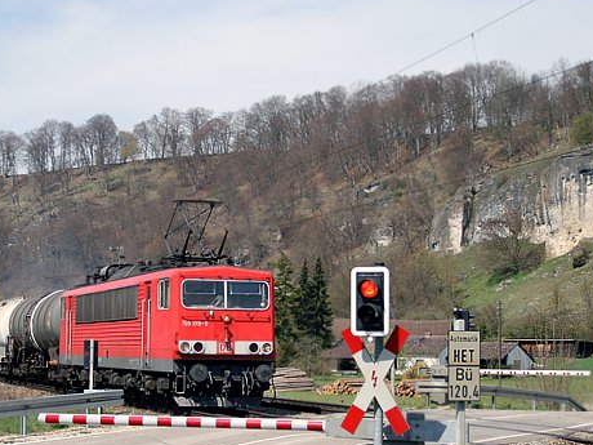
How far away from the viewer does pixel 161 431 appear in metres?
19.8

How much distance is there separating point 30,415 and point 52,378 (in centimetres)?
1584

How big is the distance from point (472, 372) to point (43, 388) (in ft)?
91.0

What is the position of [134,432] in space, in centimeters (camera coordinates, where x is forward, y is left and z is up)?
(1961, 313, -407)

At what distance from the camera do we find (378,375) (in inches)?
403

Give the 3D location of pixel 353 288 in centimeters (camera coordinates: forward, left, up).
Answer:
(1022, -57, -66)

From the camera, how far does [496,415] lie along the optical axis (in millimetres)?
27428

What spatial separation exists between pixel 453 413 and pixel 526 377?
63.0ft

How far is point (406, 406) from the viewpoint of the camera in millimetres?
29728

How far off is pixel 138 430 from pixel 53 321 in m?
13.9

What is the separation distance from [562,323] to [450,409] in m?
27.8

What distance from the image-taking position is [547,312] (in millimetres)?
69843

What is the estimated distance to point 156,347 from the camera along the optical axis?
24034 millimetres

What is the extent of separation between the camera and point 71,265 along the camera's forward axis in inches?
2653

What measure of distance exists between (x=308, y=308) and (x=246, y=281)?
171 ft

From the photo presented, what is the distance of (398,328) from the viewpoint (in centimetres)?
1021

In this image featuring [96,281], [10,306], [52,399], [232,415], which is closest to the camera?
[52,399]

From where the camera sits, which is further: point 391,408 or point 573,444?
point 573,444

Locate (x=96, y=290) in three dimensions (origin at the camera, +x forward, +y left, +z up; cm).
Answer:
(2865, 566, -193)

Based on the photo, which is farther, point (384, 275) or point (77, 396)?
point (77, 396)

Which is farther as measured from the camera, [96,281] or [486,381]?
[486,381]

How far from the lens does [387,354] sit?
10.4 m

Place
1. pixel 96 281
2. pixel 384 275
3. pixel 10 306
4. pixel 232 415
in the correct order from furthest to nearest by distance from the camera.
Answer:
pixel 10 306, pixel 96 281, pixel 232 415, pixel 384 275
